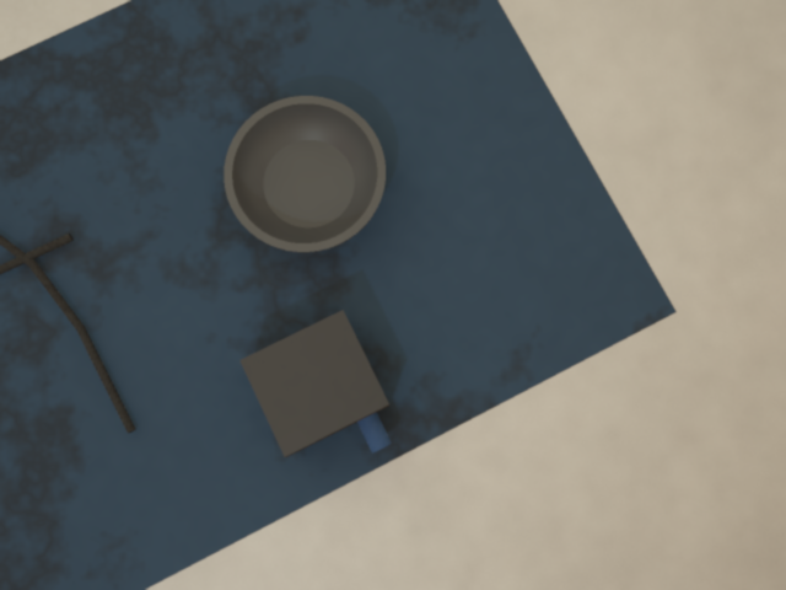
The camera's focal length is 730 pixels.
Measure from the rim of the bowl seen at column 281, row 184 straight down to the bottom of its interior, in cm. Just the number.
2.0
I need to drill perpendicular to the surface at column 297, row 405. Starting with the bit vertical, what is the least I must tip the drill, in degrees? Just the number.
0
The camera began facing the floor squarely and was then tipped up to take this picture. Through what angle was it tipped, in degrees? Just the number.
9
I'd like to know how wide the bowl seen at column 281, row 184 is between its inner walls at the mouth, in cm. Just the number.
8.3
